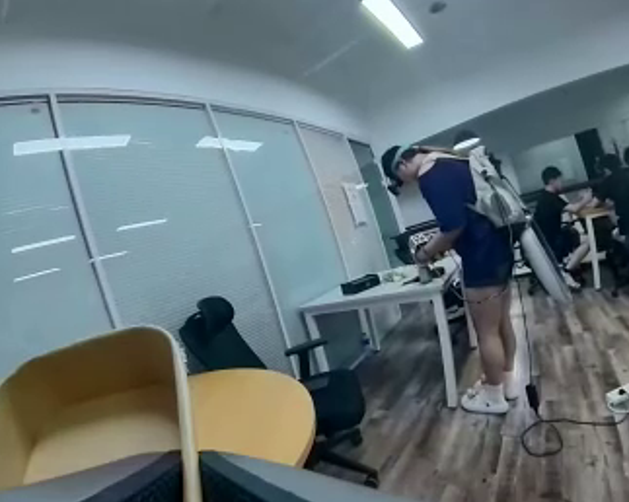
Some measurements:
Question: What's the distance from my viewpoint to point (415, 178)? Measure in m.
Answer: ~1.71 m

Question: Taking depth into account, what's the distance between point (53, 119) and point (287, 148)? Measure in m.
Answer: ~1.84 m

Question: So how far away from us is point (287, 148) in this picture? Measure in m.
Answer: ~2.58 m

